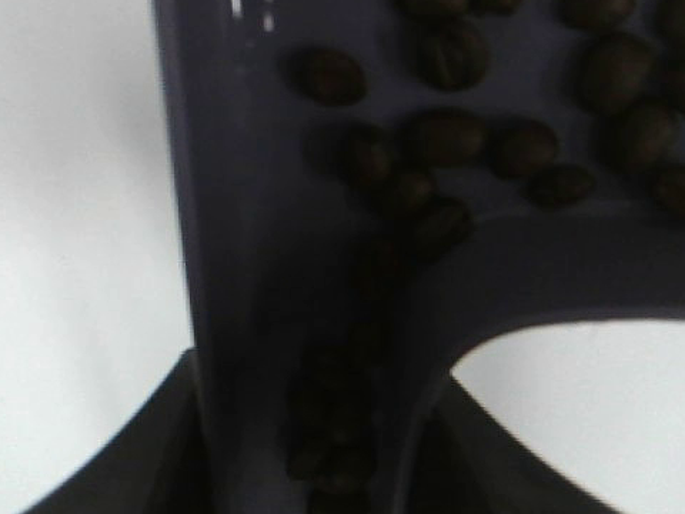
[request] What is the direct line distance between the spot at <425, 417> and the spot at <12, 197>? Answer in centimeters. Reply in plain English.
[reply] The distance is about 10.6cm.
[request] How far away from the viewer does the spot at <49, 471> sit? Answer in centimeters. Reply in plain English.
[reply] The spot at <49, 471> sits about 19.7cm away.
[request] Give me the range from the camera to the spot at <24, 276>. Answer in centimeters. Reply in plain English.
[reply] Roughly 16.5cm from the viewpoint.
